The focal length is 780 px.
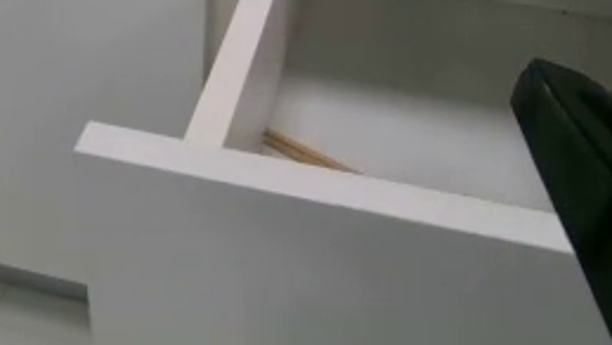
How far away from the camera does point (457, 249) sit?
0.907ft

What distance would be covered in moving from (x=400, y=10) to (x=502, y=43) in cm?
8.5

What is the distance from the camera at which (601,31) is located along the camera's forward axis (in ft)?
2.23

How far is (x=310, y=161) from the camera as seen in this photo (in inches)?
21.00

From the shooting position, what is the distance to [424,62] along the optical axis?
24.71 inches

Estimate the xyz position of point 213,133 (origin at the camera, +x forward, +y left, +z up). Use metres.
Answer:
(0.360, 0.044, 0.018)

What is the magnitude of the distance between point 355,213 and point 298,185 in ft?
0.07

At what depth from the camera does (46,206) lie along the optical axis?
0.65 m

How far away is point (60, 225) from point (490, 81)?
1.247 feet

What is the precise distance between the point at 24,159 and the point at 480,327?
43.8 cm

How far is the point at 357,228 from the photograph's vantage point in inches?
10.89

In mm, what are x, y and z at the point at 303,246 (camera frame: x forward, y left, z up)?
(287, 2, -27)

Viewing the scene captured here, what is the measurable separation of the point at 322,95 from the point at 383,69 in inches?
2.39

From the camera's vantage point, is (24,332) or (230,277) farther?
(24,332)

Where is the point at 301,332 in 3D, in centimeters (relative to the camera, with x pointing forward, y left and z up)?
(32.4, 0.3, -6.5)

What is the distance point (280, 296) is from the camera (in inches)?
12.20

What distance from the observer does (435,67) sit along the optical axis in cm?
62.7

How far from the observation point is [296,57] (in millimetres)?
612

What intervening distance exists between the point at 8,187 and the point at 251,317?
402 mm
